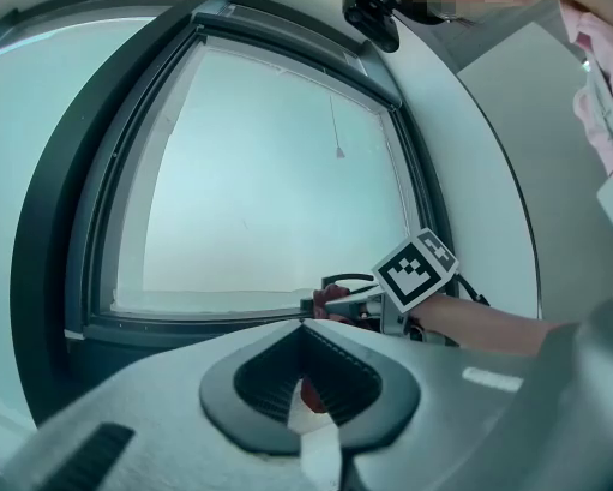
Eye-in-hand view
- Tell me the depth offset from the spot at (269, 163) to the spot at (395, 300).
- approximately -0.185 m
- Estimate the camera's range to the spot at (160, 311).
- approximately 0.238 m
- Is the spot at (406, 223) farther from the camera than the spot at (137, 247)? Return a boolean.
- true
